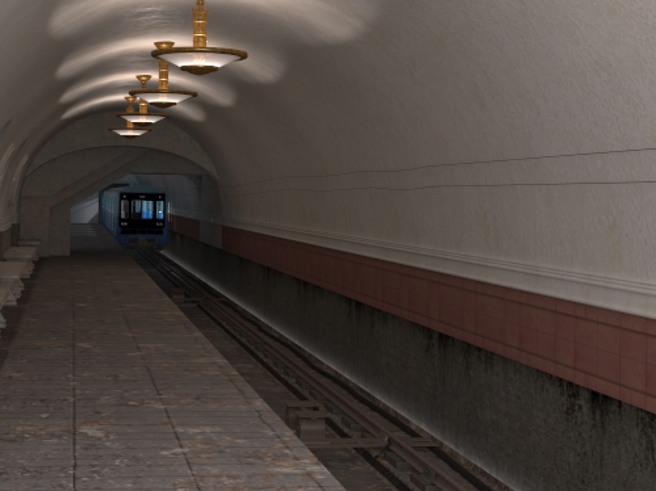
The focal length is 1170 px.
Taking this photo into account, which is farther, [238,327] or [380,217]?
[238,327]

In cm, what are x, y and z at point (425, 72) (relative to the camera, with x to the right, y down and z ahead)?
(96, -172, 1165)

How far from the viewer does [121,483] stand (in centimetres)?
725

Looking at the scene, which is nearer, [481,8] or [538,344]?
[481,8]

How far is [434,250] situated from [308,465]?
5956 millimetres

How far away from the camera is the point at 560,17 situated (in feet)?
27.5

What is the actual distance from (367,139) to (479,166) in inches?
146

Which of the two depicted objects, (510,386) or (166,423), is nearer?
(166,423)

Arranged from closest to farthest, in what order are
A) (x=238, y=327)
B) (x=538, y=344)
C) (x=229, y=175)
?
(x=538, y=344)
(x=238, y=327)
(x=229, y=175)

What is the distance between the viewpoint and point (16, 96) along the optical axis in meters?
14.7

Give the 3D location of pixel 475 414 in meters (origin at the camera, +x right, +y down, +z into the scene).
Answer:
(1.53, 1.77, 12.64)

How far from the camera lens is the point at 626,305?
9.06m

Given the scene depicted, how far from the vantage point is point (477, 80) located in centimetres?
1061

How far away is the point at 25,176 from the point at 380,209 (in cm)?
1686

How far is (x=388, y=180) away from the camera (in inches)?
593

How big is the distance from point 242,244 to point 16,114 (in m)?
12.2

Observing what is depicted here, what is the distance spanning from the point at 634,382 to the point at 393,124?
5595mm

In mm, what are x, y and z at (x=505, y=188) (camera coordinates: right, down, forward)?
(1662, -546, 11216)

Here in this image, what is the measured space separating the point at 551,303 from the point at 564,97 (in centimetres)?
206

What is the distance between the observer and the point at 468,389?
12.8 m

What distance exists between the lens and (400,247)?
49.0ft

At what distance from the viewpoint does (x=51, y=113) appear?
2249 cm

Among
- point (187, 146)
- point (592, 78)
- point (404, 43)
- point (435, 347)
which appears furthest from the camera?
point (187, 146)
